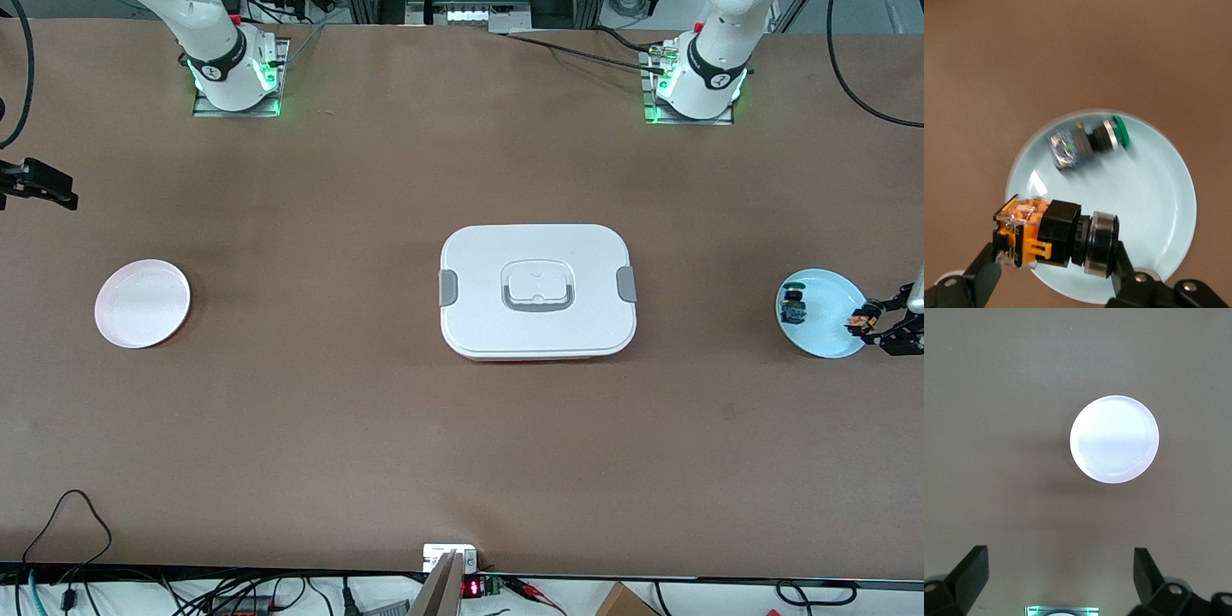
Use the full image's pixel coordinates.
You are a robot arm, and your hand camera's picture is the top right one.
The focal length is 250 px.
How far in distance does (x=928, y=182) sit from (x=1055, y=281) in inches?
6.87

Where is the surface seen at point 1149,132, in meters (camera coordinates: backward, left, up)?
(-0.265, -0.075, 0.022)

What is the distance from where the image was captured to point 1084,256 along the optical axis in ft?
0.433

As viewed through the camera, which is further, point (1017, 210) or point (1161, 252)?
point (1161, 252)

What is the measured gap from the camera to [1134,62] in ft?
1.000

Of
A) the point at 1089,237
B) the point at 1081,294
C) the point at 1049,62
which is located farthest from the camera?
the point at 1049,62

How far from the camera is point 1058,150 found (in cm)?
25.0

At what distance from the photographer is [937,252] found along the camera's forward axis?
25.4 cm

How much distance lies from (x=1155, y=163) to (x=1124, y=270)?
6.53 inches

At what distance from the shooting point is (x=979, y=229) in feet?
0.851

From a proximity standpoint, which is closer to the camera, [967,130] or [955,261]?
[955,261]

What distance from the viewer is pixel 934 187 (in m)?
0.273

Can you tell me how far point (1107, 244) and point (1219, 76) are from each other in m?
0.262

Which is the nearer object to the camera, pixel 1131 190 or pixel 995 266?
pixel 995 266

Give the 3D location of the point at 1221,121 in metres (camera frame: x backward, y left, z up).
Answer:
(-0.280, -0.159, 0.036)

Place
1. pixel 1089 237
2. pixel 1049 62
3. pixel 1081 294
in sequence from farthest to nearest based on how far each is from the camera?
pixel 1049 62
pixel 1081 294
pixel 1089 237

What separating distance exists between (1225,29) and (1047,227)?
0.328 meters

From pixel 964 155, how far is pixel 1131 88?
8.14 inches

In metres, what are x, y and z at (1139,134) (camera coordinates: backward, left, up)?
(-0.270, -0.066, 0.020)

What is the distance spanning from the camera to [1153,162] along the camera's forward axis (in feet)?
0.884

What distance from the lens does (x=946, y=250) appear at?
0.835 feet

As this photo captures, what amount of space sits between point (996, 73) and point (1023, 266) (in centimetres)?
24.7

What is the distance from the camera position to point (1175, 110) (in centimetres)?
28.6
